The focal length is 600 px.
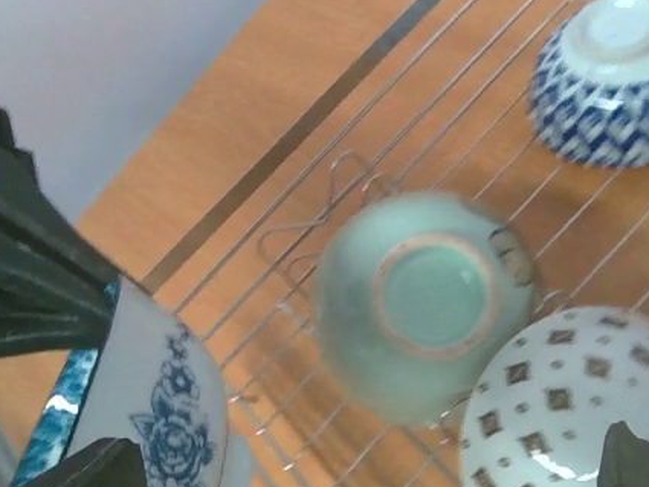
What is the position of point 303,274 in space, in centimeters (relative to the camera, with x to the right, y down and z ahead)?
(-1.5, 2.3, 44.3)

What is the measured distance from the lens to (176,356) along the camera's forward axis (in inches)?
6.05

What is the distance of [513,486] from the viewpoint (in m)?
0.211

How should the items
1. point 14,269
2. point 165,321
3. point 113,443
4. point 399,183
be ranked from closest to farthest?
point 113,443 < point 165,321 < point 14,269 < point 399,183

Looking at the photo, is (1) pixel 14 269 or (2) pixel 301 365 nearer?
(1) pixel 14 269

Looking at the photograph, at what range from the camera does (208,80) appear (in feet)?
2.045

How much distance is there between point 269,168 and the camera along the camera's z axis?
1.183 ft

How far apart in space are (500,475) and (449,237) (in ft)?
0.312

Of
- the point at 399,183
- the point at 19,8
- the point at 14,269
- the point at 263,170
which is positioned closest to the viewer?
the point at 14,269

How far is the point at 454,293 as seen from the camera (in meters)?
0.246

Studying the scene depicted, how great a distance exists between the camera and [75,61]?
607mm

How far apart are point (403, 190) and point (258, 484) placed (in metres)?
0.224

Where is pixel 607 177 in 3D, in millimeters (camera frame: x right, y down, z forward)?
(178, -42, 367)

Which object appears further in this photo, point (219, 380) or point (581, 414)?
point (581, 414)

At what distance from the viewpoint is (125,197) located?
0.588 metres

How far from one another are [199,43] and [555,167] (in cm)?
44.1

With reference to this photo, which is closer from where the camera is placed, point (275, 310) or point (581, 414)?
point (581, 414)

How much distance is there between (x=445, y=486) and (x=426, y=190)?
0.203 meters

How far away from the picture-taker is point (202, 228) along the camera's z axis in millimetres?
354

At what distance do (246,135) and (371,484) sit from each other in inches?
13.05

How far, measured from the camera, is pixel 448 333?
0.243 meters

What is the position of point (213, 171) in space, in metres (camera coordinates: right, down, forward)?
(-0.099, -0.064, 0.547)

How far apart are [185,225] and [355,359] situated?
29.7 centimetres
